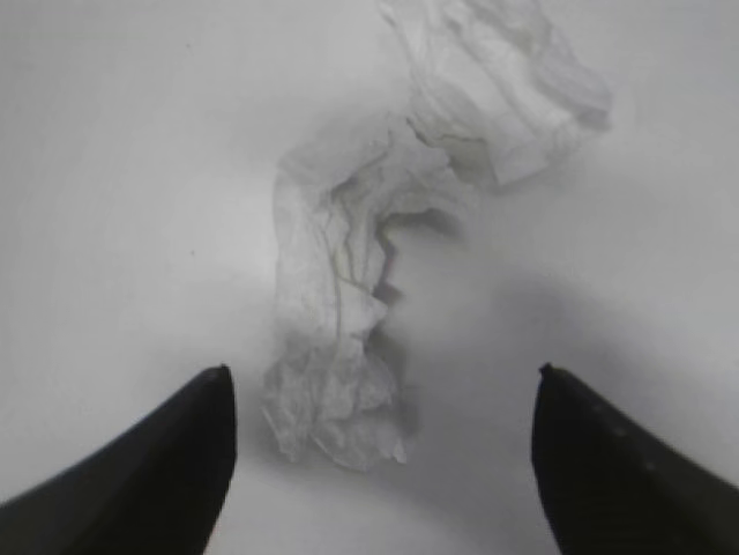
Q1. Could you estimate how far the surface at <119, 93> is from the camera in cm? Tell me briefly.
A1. Approximately 17.0 centimeters.

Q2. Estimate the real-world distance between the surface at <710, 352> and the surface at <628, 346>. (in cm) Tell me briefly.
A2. Looks like 2.4 centimeters.

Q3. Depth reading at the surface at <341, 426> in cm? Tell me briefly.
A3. It's roughly 16.5 centimeters from the lens.

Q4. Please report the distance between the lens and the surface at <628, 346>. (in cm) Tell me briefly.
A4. Roughly 16.9 centimeters.

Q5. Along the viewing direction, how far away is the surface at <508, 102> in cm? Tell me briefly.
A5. I'd say 16.7 centimeters.

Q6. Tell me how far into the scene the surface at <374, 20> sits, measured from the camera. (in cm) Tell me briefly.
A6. Maybe 17.1 centimeters.

